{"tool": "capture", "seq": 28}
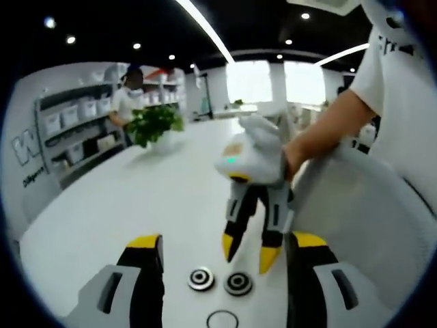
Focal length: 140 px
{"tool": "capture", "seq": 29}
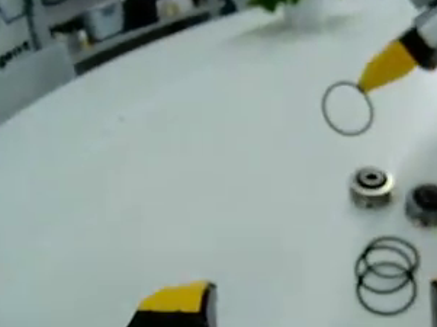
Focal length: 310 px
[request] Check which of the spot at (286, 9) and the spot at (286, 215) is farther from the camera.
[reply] the spot at (286, 9)
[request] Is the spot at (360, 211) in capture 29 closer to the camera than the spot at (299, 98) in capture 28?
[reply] yep
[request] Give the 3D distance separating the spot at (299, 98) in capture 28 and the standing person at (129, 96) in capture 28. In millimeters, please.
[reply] 4821 millimetres
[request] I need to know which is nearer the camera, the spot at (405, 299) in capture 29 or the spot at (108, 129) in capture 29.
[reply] the spot at (405, 299) in capture 29
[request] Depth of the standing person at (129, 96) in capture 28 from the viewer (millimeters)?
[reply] 1239 millimetres
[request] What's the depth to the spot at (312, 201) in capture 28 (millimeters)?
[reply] 248 millimetres
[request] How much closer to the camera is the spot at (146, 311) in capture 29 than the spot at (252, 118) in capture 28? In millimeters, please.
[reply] 45 millimetres
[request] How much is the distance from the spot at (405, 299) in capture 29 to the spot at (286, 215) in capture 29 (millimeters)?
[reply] 129 millimetres
